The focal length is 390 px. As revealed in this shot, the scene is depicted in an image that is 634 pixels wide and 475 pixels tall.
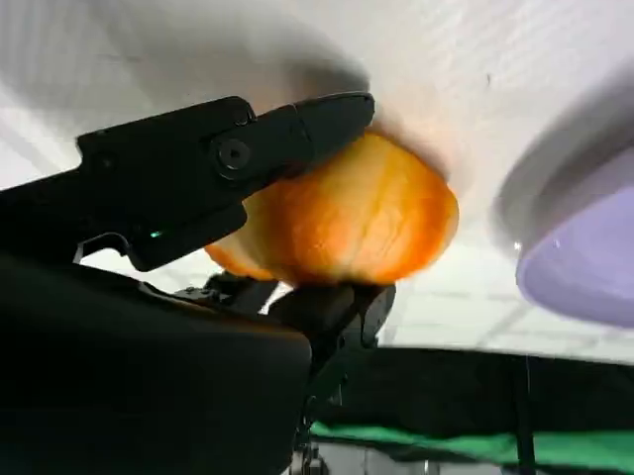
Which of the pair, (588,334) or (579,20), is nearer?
(579,20)

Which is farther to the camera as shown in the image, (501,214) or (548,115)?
(501,214)

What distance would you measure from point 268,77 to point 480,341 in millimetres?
364

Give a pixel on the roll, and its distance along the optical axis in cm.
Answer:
(347, 219), 11.1 cm

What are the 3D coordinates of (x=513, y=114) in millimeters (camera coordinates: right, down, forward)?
(60, -39, 118)

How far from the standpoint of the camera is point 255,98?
12.6 cm

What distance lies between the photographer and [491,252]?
207 millimetres

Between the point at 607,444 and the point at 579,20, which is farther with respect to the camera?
the point at 607,444

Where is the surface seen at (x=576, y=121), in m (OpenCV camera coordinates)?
(0.079, -0.037, 0.117)

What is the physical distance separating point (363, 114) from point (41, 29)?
0.098m

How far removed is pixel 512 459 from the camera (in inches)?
27.78

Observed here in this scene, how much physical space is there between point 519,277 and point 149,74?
6.24 inches

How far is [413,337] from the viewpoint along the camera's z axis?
1.358 ft

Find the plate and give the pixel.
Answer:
(584, 268)

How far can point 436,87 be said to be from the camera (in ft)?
0.371

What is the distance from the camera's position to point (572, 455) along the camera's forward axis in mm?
661

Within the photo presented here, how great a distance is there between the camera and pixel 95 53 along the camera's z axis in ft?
0.387

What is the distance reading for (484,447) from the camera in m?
0.681

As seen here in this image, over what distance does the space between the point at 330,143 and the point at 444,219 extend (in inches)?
2.22
